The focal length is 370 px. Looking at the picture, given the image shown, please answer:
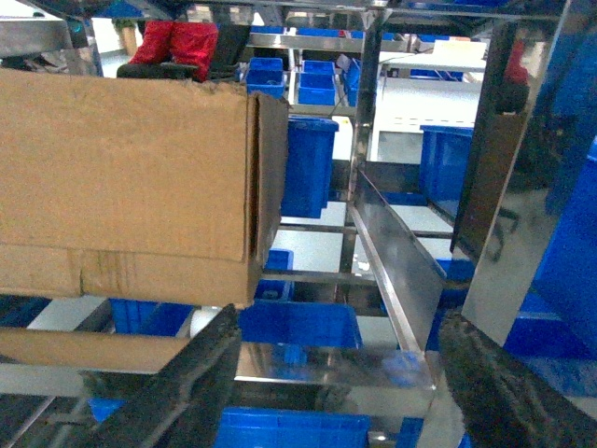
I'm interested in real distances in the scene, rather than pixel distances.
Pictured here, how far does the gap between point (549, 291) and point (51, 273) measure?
489 mm

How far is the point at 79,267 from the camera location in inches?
12.96

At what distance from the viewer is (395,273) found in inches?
19.96

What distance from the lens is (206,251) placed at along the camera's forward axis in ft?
1.049

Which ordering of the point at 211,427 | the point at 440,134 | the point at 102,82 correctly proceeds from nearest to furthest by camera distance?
1. the point at 211,427
2. the point at 102,82
3. the point at 440,134

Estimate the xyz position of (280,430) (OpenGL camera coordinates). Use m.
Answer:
(-0.036, -0.294, -0.549)

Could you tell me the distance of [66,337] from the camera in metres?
0.302

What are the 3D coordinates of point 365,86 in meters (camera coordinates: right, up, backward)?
(0.143, 0.343, -0.873)

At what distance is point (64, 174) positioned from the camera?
0.985 ft

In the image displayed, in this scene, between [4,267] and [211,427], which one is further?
[4,267]

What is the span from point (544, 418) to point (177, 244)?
0.970ft

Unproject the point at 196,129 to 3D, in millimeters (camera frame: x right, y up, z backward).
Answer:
(-84, 80, -289)

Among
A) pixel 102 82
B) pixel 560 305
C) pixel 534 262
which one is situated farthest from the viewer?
pixel 560 305

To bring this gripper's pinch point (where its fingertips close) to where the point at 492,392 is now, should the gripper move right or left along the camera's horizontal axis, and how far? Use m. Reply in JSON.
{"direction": "right", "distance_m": 0.028}

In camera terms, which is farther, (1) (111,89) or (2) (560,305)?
(2) (560,305)

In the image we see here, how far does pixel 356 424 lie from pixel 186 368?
54.8cm

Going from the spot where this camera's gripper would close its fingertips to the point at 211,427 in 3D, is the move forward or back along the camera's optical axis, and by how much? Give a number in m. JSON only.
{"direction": "back", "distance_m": 0.022}

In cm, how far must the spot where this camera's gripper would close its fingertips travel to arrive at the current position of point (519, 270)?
18.0

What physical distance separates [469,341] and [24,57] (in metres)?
0.995

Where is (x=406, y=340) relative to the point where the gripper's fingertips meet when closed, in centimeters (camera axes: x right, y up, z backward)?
(10.2, -9.5, -30.4)

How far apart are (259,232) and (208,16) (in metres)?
0.643

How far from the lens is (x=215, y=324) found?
8.7 centimetres

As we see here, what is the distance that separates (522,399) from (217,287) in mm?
294

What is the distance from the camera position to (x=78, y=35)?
2.812 ft

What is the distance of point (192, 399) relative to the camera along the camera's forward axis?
6.7 centimetres

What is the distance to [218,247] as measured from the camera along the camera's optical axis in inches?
12.54
